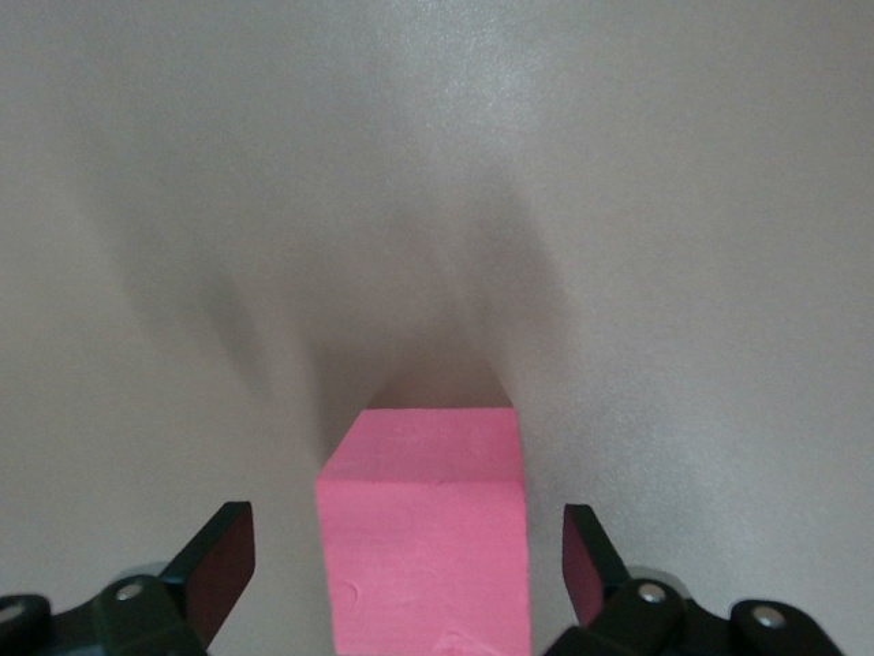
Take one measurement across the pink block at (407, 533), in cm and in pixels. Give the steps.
True size ≈ 5.8 cm
Endpoints: (322, 536), (524, 531)
Size in pixels = sqrt((524 - 322)^2 + (536 - 531)^2) = 202 px
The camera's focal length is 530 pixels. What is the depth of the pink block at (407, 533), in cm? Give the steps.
Distance from the camera = focal length * true size / size in pixels = 530 * 5.8 / 202 = 15.2 cm
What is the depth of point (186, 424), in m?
0.217
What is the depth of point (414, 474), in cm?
15.2
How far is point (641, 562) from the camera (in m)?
0.209
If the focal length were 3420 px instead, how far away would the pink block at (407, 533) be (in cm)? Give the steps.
Distance from the camera = focal length * true size / size in pixels = 3420 * 5.8 / 202 = 98.2 cm
